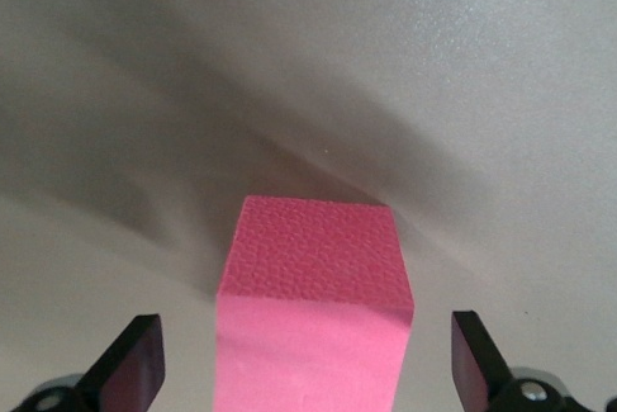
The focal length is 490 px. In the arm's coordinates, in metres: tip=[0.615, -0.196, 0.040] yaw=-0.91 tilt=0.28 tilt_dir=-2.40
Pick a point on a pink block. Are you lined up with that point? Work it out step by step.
Pink block: pixel (314, 296)
Spot straight below the gripper: (309, 318)
Error right in the picture ≈ 0.003 m
Error up in the picture ≈ 0.020 m
Picture right, in the arm's axes = (cos(yaw), sin(yaw)) = (cos(-0.91), sin(-0.91)) = (0.614, -0.790)
Picture up, in the arm's axes = (-sin(yaw), cos(yaw)) = (0.790, 0.614)
Move = error right · picture right + error up · picture up = 0.003 · (0.614, -0.790) + 0.020 · (0.790, 0.614) = (0.018, 0.010) m
Goal = tip + move = (0.615, -0.196) + (0.018, 0.010) = (0.633, -0.186) m
Distance to move = √(0.018² + 0.010²) = 0.021 m
Lined up (within 0.02 m)? 0.021 ≥ 0.02, so no
